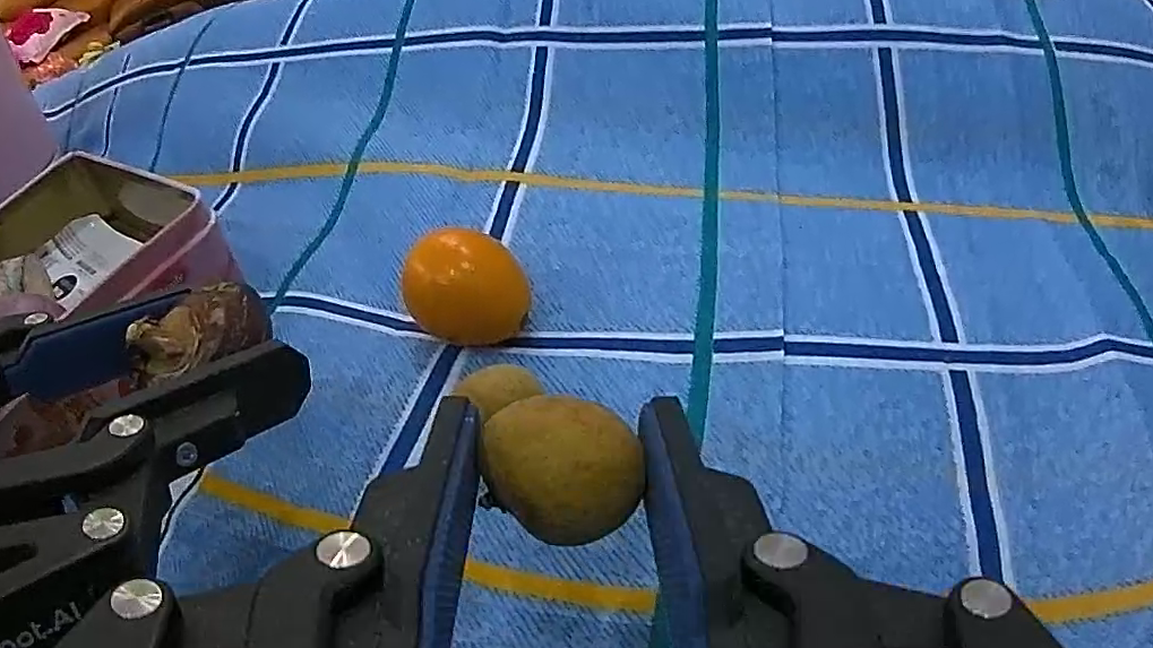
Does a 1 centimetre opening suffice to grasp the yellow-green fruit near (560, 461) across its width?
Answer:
no
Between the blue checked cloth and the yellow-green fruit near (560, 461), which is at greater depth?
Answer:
the blue checked cloth
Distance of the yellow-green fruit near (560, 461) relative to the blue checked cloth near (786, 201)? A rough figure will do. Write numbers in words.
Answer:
seventeen centimetres
